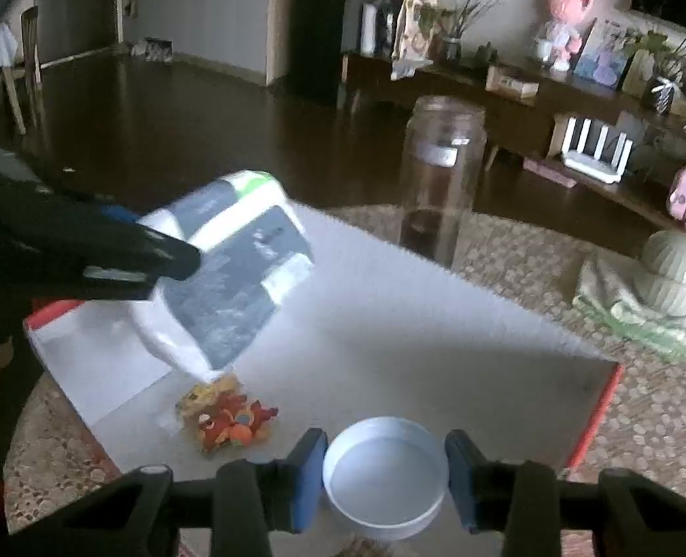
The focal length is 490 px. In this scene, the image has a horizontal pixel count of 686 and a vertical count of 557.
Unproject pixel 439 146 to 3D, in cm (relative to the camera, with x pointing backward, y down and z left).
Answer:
(-36.0, -10.2, -7.2)

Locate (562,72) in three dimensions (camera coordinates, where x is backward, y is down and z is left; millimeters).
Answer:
(-1691, -850, -849)

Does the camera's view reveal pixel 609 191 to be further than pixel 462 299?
Yes

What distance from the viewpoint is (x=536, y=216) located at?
5.401 feet

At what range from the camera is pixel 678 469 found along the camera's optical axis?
0.288 m

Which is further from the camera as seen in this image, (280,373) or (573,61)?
(573,61)

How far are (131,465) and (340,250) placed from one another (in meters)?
0.208

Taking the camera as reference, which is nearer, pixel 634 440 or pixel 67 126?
pixel 634 440

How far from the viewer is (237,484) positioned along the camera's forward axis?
0.084 metres

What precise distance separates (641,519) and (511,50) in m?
2.243

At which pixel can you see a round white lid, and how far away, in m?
(384, 483), 0.128 m

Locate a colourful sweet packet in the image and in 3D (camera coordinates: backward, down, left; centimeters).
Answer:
(229, 418), at (-30.9, 9.1, 7.7)

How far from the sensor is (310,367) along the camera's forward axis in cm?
36.8

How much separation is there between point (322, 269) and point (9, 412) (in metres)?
0.743

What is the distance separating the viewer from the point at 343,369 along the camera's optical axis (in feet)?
1.202

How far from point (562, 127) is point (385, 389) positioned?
1.644m

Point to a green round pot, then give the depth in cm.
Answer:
(677,267), 39.4 cm

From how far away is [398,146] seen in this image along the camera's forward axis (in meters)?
2.133

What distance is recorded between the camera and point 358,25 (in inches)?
87.54

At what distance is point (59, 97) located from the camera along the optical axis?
3.161 meters

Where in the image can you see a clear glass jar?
(443,180)
